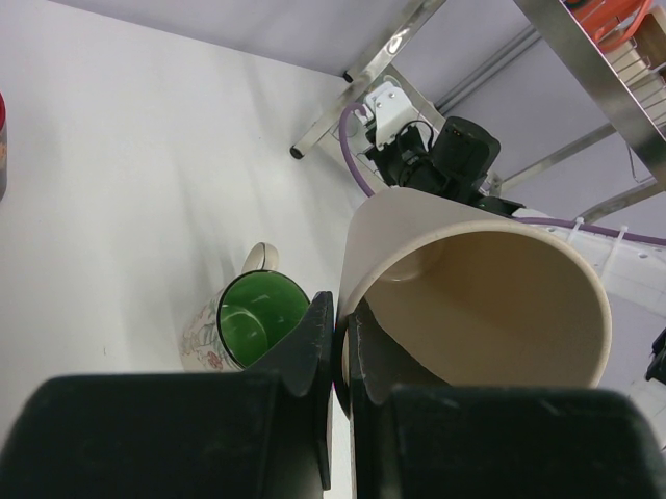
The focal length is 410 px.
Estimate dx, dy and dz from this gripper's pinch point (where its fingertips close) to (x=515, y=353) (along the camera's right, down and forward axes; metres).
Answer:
(0.068, 0.022, 0.009)

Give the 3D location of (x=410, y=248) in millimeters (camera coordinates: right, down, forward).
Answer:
(20, 0, 111)

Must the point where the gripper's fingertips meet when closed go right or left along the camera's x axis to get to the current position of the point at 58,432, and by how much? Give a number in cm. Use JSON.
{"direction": "left", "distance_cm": 2.3}

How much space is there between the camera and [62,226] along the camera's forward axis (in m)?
0.398

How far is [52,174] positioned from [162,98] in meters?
0.177

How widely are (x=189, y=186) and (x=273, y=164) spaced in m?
0.135

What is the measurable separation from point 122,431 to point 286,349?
0.200 feet

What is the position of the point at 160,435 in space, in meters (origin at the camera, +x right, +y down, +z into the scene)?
(-0.014, 0.014, 0.031)

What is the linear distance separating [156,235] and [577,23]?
0.492 meters

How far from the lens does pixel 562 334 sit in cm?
14.0

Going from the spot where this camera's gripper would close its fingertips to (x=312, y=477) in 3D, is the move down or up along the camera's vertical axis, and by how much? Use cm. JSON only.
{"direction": "down", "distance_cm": 1.9}

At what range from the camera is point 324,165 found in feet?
2.151

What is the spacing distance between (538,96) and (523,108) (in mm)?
36

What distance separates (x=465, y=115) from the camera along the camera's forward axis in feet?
3.157

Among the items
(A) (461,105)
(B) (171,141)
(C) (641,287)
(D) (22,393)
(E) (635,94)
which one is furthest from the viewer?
(A) (461,105)

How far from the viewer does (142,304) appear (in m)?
0.415

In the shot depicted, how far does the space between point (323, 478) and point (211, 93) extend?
1.938ft

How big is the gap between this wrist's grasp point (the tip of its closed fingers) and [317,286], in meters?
0.409

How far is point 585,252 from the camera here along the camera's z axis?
0.418 m

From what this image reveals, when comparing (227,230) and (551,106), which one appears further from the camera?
(551,106)

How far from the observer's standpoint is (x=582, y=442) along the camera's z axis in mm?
30

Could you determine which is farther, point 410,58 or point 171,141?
point 410,58

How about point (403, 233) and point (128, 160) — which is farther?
point (128, 160)

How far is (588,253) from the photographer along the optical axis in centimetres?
41.6

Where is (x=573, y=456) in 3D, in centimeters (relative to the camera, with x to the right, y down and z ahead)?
(1.7, 1.5, 3.0)

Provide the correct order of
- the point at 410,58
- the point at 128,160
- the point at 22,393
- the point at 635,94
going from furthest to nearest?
1. the point at 410,58
2. the point at 635,94
3. the point at 128,160
4. the point at 22,393

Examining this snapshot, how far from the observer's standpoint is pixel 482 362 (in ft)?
0.549
